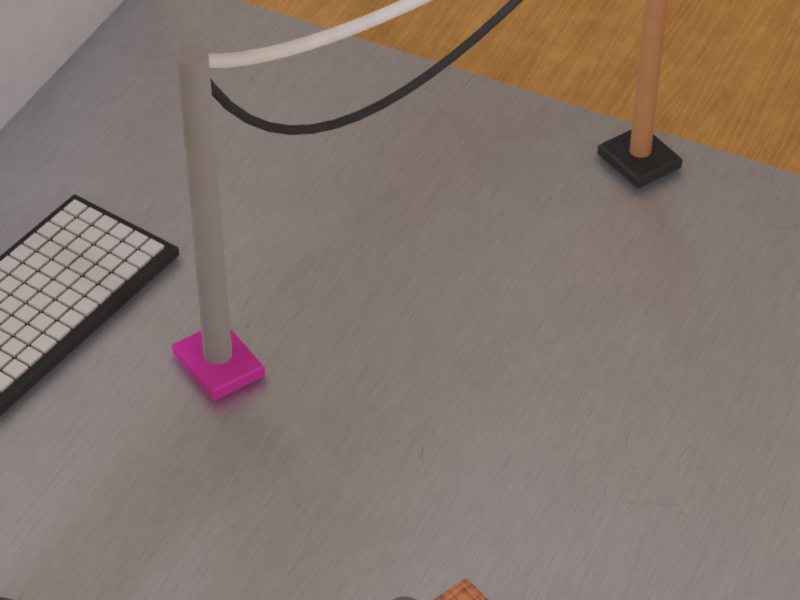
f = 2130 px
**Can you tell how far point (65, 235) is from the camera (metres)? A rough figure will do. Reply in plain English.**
2.0 metres or so.

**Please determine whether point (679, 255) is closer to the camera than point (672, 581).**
No.

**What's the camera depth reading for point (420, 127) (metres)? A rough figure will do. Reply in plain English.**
Looks like 2.2 metres.

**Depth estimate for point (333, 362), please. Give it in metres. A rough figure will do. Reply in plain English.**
Its depth is about 1.9 metres.

